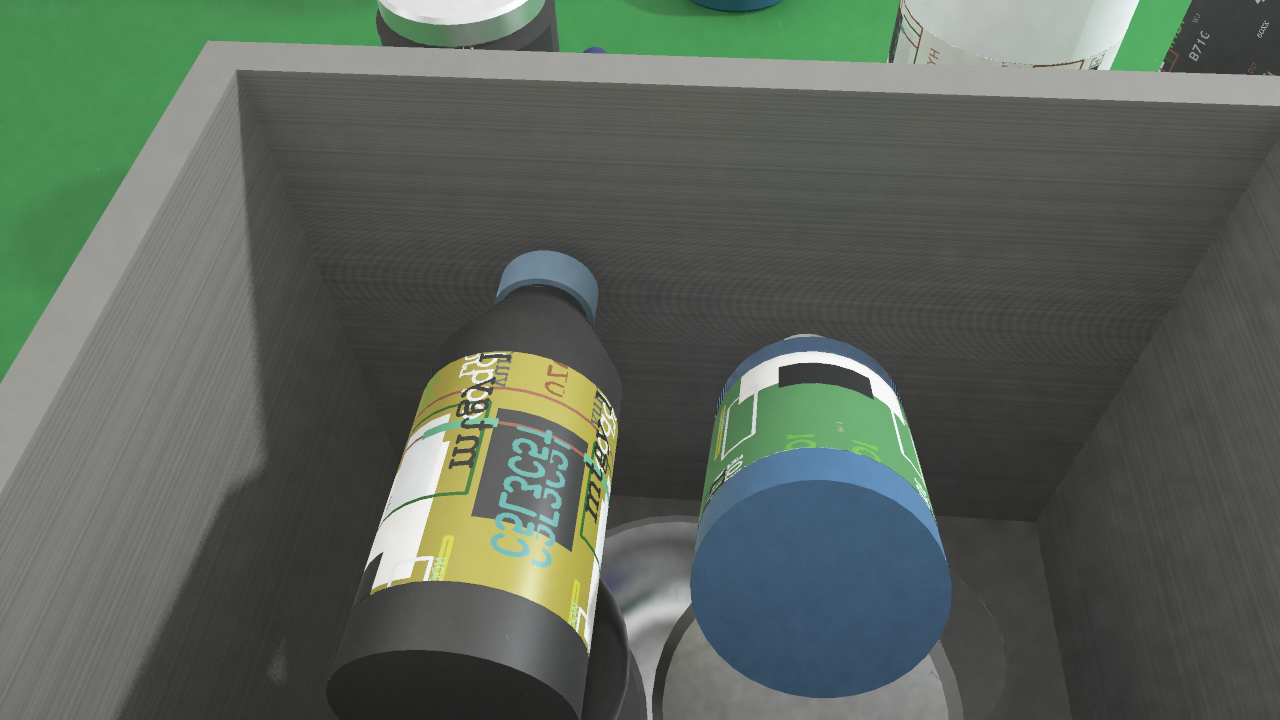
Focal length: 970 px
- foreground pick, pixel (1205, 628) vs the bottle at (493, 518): bottle at (493, 518)
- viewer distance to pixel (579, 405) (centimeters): 23
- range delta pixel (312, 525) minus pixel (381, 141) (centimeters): 5
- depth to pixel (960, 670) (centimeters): 31
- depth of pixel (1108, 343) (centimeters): 32
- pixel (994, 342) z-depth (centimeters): 32
